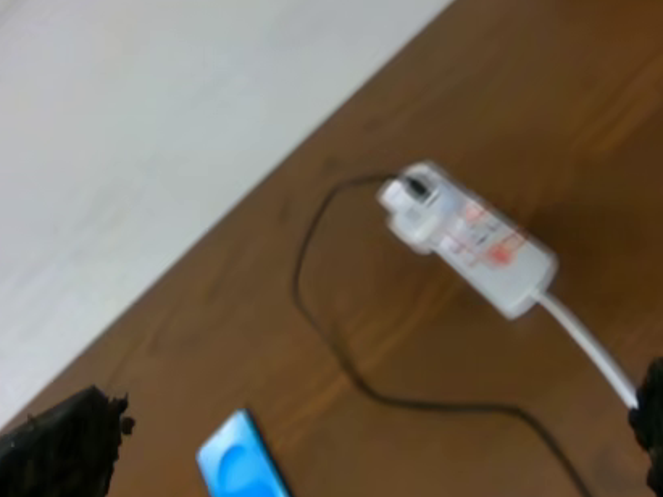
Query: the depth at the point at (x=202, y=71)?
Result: 632mm
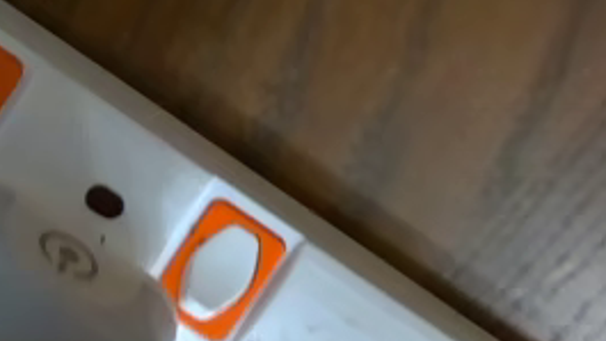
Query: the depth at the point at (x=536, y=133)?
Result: 146mm
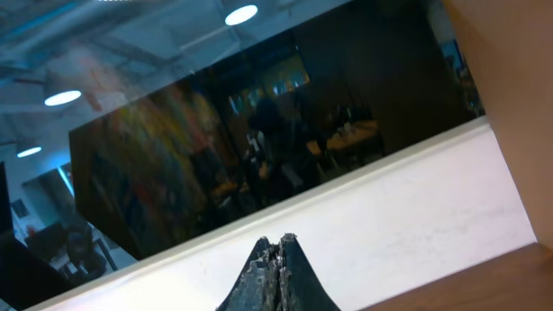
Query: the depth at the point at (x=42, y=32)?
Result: 1796mm
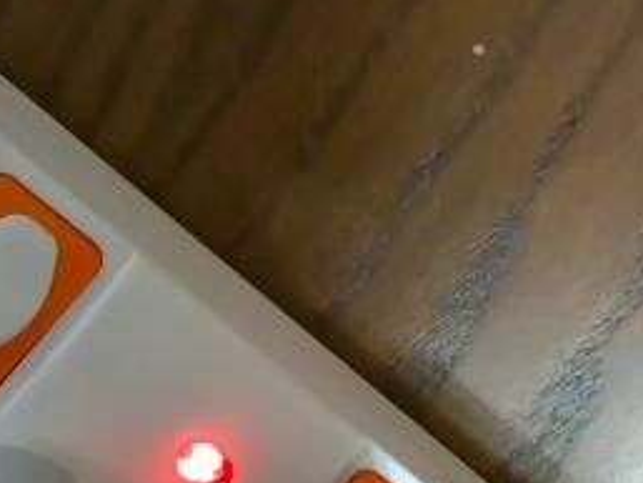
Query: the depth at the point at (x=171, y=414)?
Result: 93mm
